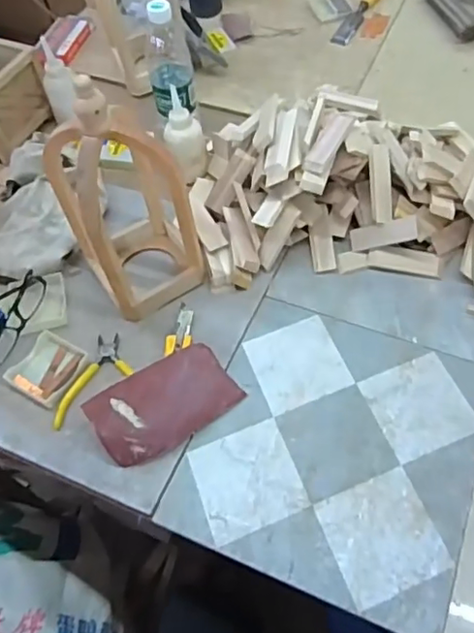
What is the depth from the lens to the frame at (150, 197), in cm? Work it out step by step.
Edges: (78, 77), (186, 293)
True span across the view ≈ 28.1 cm
Span in pixels = √((186 − 78)² + (293 − 77)²) = 241 px
Focal length ≈ 580 px
Distance from the camera = focal length × true span ÷ span in pixels = 580 × 28.1 ÷ 241 = 67.6 cm
